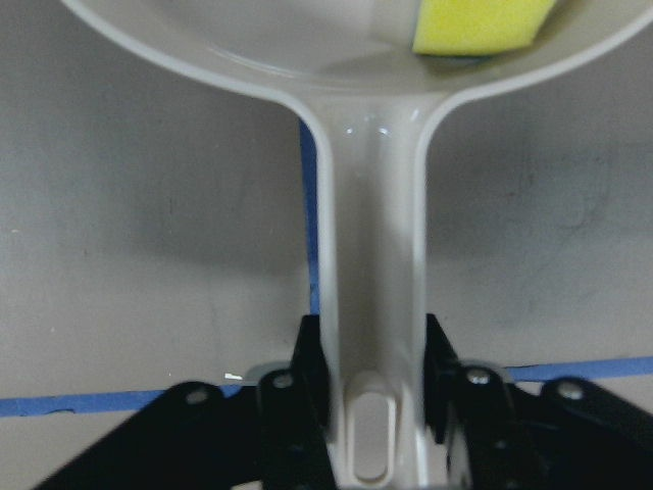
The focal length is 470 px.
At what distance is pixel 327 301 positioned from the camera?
0.459 ft

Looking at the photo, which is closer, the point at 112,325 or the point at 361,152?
the point at 361,152

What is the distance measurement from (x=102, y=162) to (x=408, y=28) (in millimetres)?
136

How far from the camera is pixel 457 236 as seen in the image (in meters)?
0.214

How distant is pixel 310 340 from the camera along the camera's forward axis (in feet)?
0.445

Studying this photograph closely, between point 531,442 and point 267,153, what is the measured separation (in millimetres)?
154

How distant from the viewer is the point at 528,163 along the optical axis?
21.0 centimetres

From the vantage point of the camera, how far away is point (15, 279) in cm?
20.8

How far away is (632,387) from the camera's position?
232 mm

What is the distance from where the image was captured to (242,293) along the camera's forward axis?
214 millimetres

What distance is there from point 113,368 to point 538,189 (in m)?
0.210

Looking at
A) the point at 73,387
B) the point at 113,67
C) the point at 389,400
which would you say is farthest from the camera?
the point at 73,387

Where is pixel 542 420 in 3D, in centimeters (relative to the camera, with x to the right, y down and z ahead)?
(4.6, 3.9, 10.4)

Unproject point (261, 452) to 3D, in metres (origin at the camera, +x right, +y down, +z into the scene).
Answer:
(-0.012, 0.037, 0.084)

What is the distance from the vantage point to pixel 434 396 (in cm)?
12.5

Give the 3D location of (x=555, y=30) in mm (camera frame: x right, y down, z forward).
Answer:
(78, -74, 162)

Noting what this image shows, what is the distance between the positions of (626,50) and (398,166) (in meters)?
0.136

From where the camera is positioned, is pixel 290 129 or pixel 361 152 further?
pixel 290 129

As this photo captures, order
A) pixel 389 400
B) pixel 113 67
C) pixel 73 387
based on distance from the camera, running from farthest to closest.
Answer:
pixel 73 387
pixel 113 67
pixel 389 400

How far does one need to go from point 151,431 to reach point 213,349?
0.421 feet

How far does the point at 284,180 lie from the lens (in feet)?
0.678

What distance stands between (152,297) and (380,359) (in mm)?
116

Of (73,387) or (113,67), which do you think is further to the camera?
(73,387)
